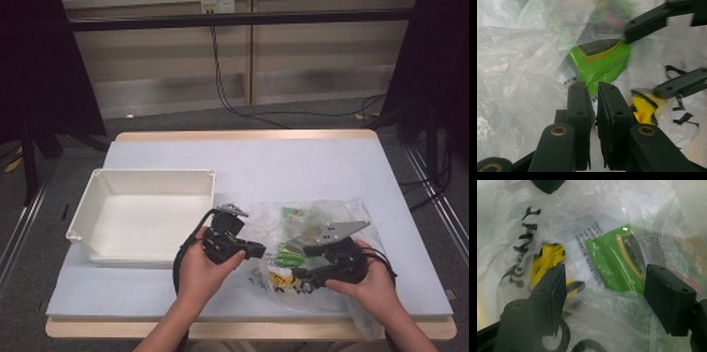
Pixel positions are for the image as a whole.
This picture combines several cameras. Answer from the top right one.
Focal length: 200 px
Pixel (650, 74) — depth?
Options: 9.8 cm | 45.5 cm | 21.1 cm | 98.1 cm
21.1 cm
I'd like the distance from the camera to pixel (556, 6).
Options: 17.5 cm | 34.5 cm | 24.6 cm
17.5 cm
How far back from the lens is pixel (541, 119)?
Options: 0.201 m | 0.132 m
0.132 m
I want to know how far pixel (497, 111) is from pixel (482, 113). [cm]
0.9 cm
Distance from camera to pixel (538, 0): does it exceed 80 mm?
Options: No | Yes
Yes
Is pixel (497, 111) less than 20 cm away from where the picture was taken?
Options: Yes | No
Yes
